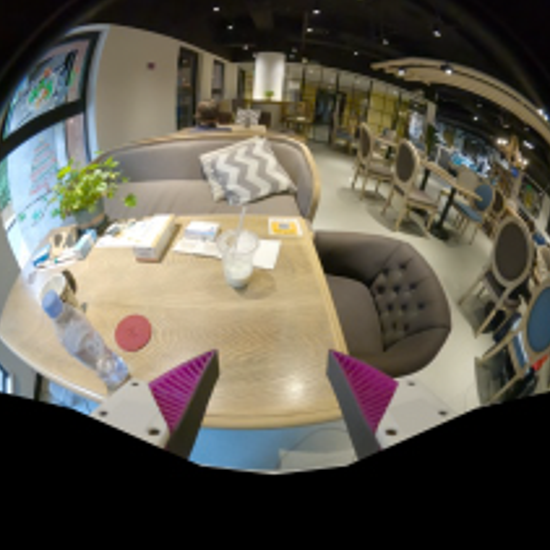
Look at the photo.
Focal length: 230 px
**Question:** Check which of pixel (126, 199) and pixel (410, 355) is farther from the camera.
**Answer:** Pixel (126, 199).

**Question:** Check which of pixel (353, 147) and pixel (207, 272) is farther from the camera.
**Answer:** Pixel (353, 147).

**Question:** Check which of pixel (118, 347) and pixel (235, 142) is farther from the camera.
**Answer:** Pixel (235, 142).

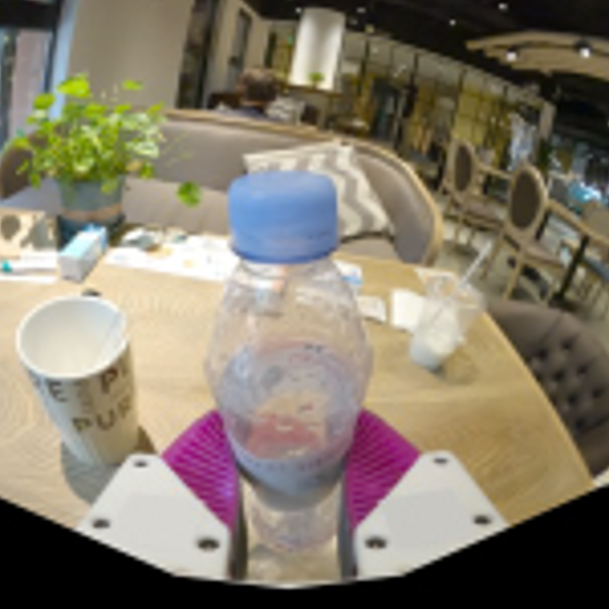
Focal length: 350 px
**Question:** Check which of pixel (477, 164) and pixel (554, 241) is farther from the camera.
**Answer:** Pixel (554, 241).

**Question:** Check which of pixel (192, 71) and pixel (136, 22) is farther from the camera.
**Answer:** Pixel (192, 71).

**Question:** Check which of pixel (42, 294) and pixel (379, 83) is farther from the camera.
**Answer:** Pixel (379, 83).

